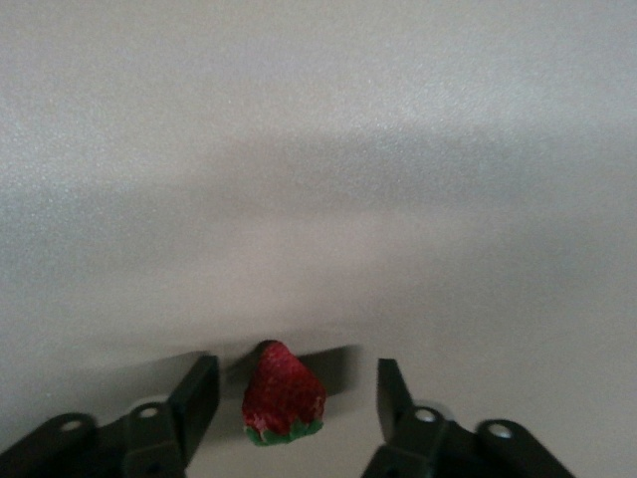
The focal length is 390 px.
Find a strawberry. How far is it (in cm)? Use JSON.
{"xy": [284, 397], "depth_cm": 13.5}
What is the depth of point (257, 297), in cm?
15.2
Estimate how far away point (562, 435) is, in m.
0.195
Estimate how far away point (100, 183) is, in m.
0.135
